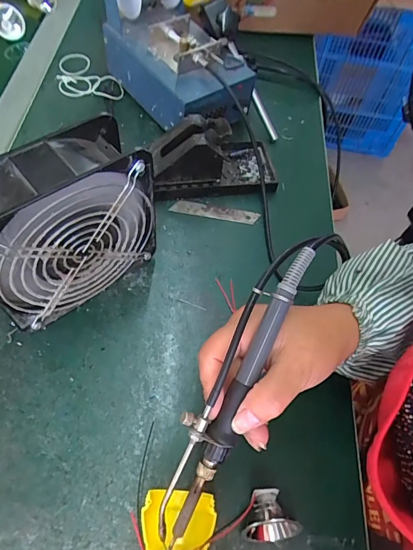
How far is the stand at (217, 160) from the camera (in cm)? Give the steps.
Endpoints: (152, 161), (270, 161)
Real size ~ 13.8 cm
Apparent size = 270 - 152 = 118 px
Focal length ~ 380 px
Distance = focal length * real size / apparent size = 380 * 13.8 / 118 = 44.4 cm
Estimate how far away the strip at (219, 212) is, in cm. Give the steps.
Endpoints: (172, 204), (258, 219)
Real size ~ 10.1 cm
Apparent size = sqrt((258 - 172)**2 + (219 - 204)**2) = 87 px
Distance = focal length * real size / apparent size = 380 * 10.1 / 87 = 44.1 cm
